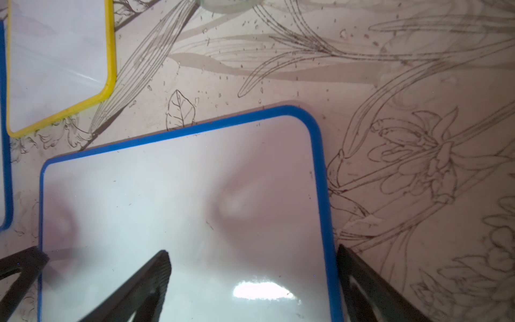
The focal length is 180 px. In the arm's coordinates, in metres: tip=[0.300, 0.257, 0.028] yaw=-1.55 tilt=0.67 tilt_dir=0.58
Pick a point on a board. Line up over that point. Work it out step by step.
Board: pixel (213, 192)
Spot straight below the gripper: (266, 247)
Offset right in the image ≈ -0.039 m
Offset up in the image ≈ 0.031 m
Image right, in the arm's axes = (cos(yaw), sin(yaw)) = (cos(-1.55), sin(-1.55)) = (0.021, -1.000)
Image up, in the arm's axes = (-sin(yaw), cos(yaw)) = (1.000, 0.021)
Move = offset right * image right + offset up * image up = -0.039 * (0.021, -1.000) + 0.031 * (1.000, 0.021) = (0.030, 0.040) m
Goal = tip + move = (0.300, 0.257) + (0.030, 0.040) = (0.330, 0.297) m
Length of the move = sqrt(0.030^2 + 0.040^2) = 0.050 m
Lined up to begin with (within 0.02 m)? 0.050 >= 0.02, so no
